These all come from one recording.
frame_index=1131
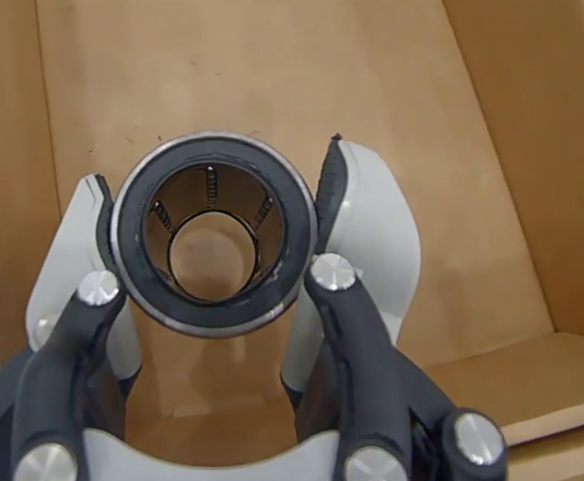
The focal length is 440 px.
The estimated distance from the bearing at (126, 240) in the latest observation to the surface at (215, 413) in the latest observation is 4.3 inches.
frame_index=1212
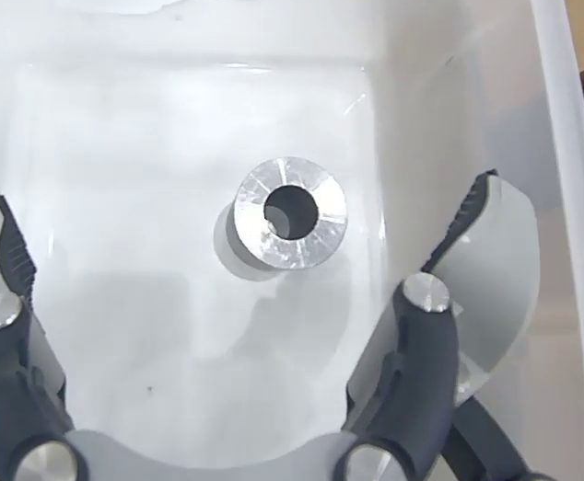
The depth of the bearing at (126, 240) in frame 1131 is 4.0 inches.
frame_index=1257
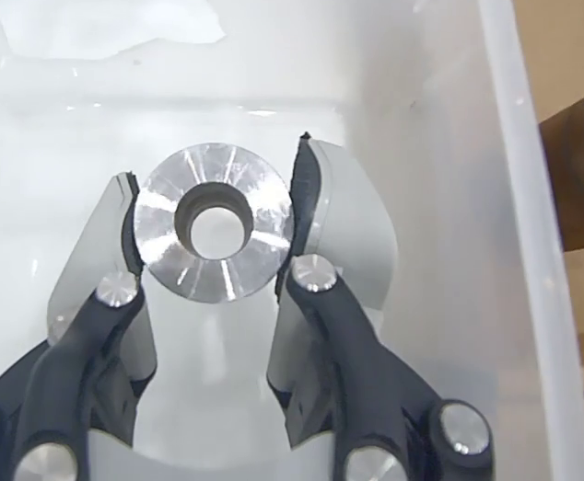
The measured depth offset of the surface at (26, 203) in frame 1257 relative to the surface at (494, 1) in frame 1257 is 2.6 inches.
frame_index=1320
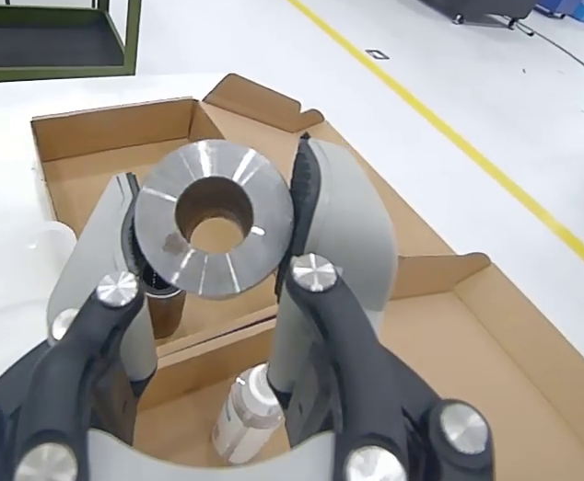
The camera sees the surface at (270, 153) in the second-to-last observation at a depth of 7.8 inches.
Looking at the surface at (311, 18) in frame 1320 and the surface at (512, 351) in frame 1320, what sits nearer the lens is the surface at (512, 351) in frame 1320.
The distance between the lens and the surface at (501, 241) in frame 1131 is 8.1 inches.
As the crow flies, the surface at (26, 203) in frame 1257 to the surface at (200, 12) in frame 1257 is 4.5 inches.
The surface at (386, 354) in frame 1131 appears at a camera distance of 3.2 inches.
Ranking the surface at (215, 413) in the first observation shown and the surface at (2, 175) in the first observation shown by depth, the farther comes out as the surface at (215, 413) in the first observation shown.
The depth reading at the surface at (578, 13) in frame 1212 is 9.1 inches.
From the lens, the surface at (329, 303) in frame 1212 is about 7.8 inches away.
